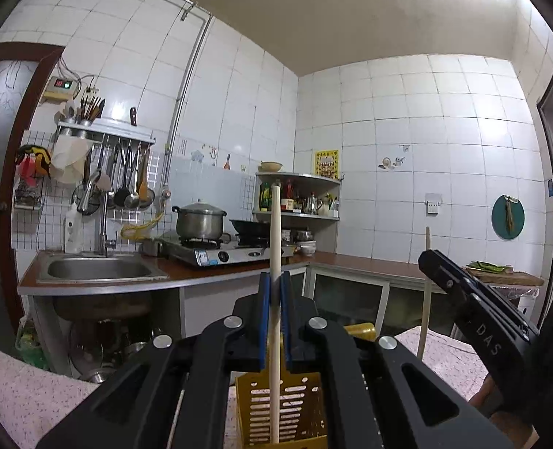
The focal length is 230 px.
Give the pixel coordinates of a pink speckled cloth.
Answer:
(454, 359)

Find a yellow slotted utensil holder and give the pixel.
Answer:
[286,422]

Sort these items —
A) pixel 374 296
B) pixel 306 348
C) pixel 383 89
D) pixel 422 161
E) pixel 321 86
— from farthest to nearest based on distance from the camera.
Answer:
1. pixel 321 86
2. pixel 383 89
3. pixel 422 161
4. pixel 374 296
5. pixel 306 348

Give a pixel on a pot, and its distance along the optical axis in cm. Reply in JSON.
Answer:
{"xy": [199, 221], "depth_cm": 104.2}

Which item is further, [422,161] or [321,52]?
[321,52]

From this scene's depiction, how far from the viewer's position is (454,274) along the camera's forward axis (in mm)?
120

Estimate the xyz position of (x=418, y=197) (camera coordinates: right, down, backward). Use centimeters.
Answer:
(112.7, -21.2, -153.5)

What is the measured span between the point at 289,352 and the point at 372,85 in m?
2.38

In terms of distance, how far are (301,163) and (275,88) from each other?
0.83 m

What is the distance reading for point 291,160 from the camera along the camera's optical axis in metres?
2.27

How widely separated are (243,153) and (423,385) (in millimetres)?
1840

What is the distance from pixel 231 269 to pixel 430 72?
7.615 ft

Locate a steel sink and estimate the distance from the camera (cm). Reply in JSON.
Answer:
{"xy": [99, 270], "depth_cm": 67.1}

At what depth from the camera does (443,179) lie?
139.8 cm

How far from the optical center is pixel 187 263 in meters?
1.03

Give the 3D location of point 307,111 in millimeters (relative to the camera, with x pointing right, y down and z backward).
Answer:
(341, -1222, -2206)

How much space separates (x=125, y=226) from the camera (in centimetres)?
101.1

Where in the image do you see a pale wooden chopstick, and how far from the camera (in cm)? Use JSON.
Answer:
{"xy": [275, 239], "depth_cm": 13.9}

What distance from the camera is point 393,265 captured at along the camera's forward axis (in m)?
1.42

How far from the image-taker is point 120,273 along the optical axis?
72.5 cm

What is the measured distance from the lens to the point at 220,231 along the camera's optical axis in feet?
3.71

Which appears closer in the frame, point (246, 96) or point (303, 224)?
point (246, 96)
